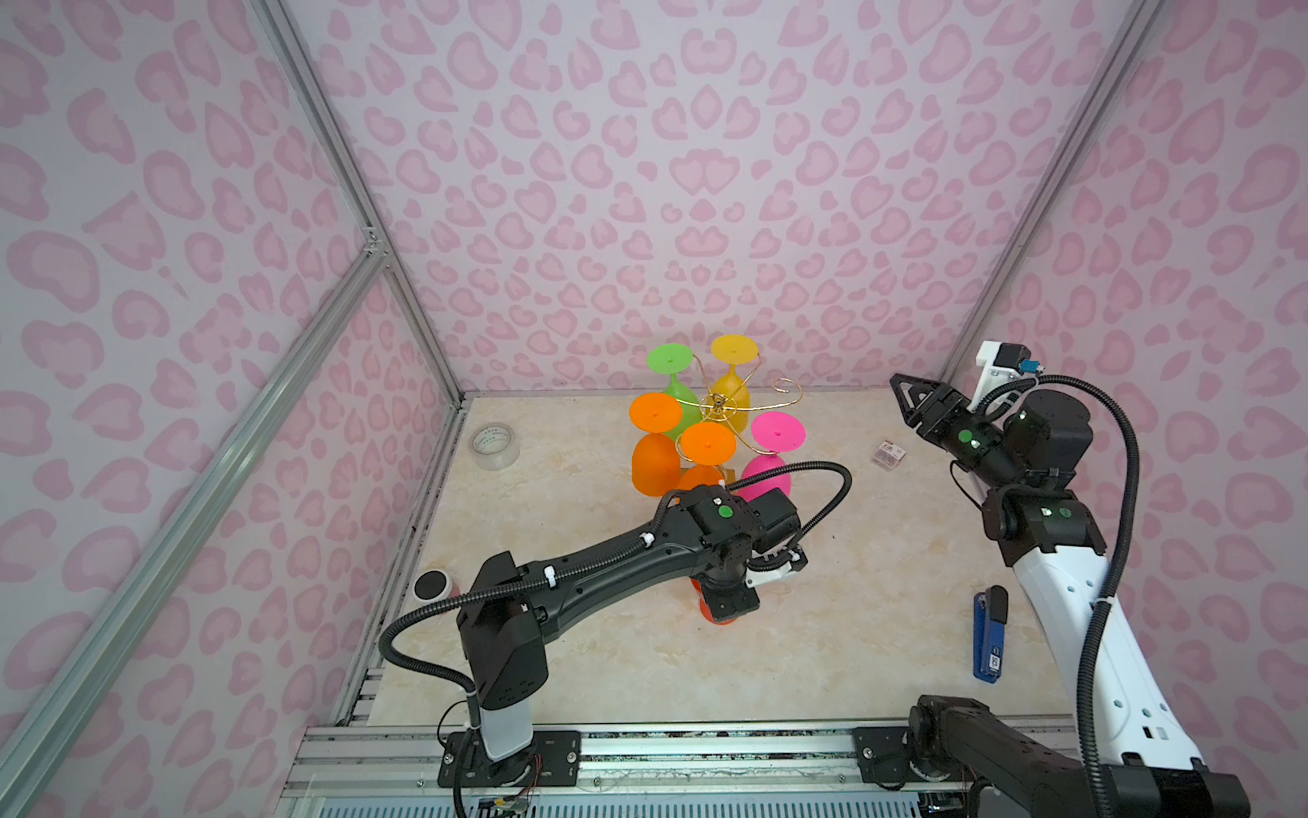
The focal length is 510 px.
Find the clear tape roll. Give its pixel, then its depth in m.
(494, 447), 1.125 m
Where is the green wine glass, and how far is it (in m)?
(673, 359), 0.823 m
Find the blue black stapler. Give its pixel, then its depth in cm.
(988, 638), 82.9 cm
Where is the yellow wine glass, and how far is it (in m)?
(729, 407), 0.766 m
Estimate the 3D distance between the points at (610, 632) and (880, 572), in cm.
49.9
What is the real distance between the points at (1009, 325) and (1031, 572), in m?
0.729
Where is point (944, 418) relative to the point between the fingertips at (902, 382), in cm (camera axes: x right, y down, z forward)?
0.5, 5.2, -9.7
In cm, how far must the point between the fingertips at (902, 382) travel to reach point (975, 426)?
12.4
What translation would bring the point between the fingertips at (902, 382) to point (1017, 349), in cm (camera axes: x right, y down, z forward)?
8.2, -2.7, -11.1
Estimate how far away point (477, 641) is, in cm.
47.6
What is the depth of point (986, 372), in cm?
60.7
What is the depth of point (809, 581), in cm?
92.6
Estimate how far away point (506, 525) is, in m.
1.017
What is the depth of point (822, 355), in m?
1.193
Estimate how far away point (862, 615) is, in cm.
89.1
